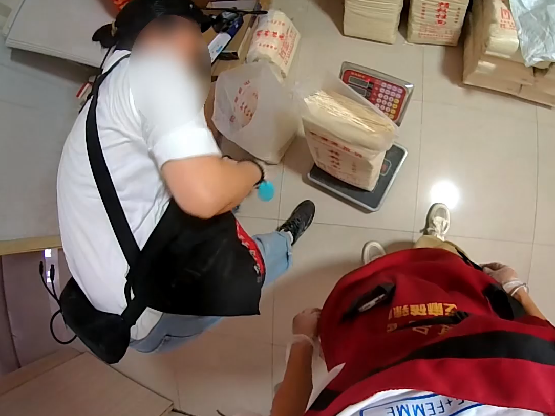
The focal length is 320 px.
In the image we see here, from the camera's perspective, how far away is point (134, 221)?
52.9 centimetres

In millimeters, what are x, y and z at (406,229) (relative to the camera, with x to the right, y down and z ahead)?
(543, 87, 1254)

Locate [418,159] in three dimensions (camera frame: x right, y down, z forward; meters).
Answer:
(0.595, -0.218, 1.252)

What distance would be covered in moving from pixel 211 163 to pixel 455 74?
51.81 inches

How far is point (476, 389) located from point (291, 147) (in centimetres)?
134.2

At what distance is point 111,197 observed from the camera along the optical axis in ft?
1.588

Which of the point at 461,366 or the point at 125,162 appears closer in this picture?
the point at 461,366

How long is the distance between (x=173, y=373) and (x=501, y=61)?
7.371 feet

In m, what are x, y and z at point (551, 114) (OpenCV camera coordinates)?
(1.335, -0.528, 1.096)

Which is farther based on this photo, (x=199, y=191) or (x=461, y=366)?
(x=199, y=191)

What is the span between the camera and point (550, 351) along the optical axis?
0.151m

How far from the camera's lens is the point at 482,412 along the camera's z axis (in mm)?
137

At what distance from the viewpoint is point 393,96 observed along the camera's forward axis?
2.971 ft

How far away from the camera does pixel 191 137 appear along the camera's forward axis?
1.561 feet

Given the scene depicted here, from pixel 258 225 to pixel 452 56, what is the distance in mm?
1238

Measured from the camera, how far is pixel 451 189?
3.931 feet

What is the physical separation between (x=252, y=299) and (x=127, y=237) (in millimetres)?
416

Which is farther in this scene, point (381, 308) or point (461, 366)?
point (381, 308)

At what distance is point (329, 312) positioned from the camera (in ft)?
1.811

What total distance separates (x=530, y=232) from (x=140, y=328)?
152.5cm

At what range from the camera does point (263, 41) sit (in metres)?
1.256
